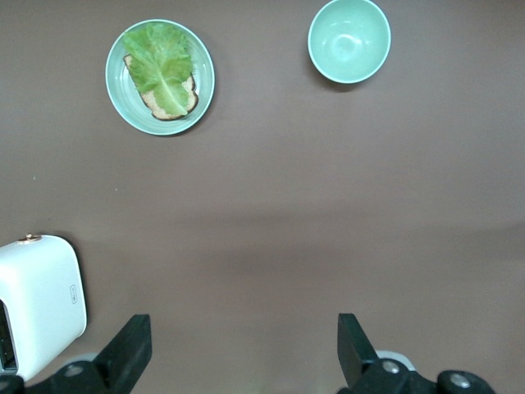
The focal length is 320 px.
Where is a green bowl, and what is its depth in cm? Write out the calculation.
Location: (348, 40)
Endpoints: (308, 42), (390, 42)
Apparent size = 390 − 308 = 82 px
Physical size ≈ 13.6 cm
Distance = focal length × physical size / apparent size = 320 × 13.6 / 82 = 53.1 cm
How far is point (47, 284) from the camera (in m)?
0.558
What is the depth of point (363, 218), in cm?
62.3
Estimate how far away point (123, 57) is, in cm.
57.0
